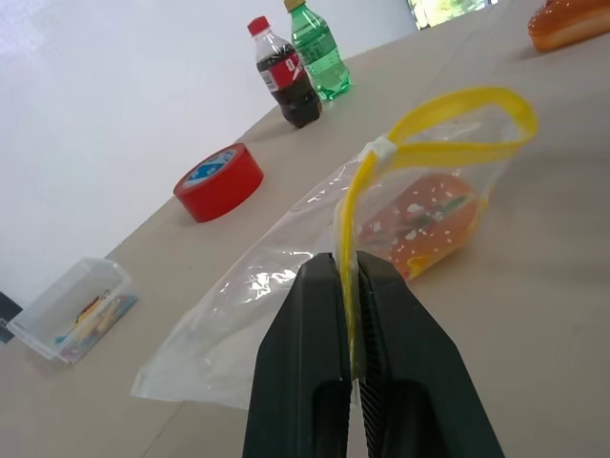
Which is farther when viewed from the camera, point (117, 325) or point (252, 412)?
point (117, 325)

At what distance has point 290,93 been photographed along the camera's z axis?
53.6 centimetres

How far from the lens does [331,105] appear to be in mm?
592

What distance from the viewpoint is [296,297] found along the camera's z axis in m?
0.074

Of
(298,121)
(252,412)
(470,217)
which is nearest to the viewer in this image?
(252,412)

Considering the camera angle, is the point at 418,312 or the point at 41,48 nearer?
the point at 418,312

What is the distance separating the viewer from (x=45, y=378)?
1.235ft

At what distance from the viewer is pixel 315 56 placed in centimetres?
55.8

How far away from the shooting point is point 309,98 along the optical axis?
1.802ft

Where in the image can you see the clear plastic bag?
(257, 296)

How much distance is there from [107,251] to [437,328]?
76.5 cm

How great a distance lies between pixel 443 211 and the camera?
213mm

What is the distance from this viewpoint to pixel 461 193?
0.706 ft

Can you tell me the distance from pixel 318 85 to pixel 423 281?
0.450m

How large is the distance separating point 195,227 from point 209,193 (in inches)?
2.59

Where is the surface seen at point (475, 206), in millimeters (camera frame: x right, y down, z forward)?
(98, -13, 214)

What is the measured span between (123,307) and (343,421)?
0.389m

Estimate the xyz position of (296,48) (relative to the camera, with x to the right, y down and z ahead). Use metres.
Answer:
(-0.011, -0.269, 0.555)
